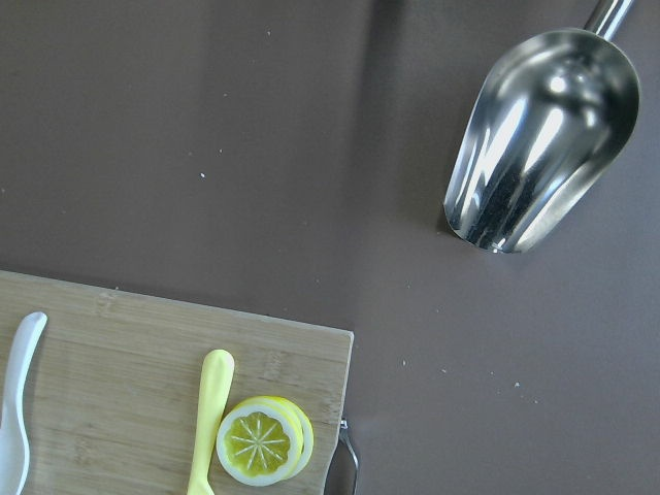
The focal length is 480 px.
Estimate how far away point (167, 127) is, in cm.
37.0
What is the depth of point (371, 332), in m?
0.35
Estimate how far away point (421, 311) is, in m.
0.35
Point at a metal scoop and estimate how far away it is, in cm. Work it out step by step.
Position in the image: (553, 118)
Opposite edges: (490, 73), (606, 166)
Size in pixels = √((606 - 490)² + (166 - 73)²) = 149 px
Actual size ≈ 9.7 cm
Distance = focal length × actual size / size in pixels = 480 × 9.7 / 149 = 31.2 cm
